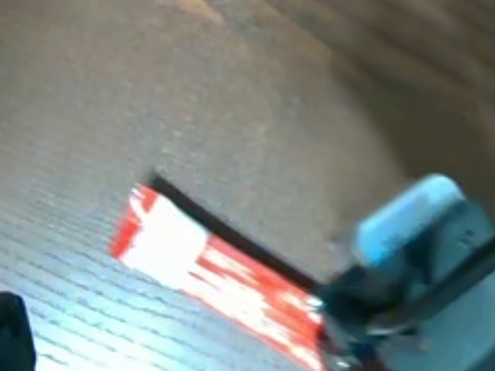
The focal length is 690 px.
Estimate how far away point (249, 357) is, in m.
0.31
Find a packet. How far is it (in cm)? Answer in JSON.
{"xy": [215, 268], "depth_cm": 31.3}
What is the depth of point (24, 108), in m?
0.31
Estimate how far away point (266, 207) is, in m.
0.32
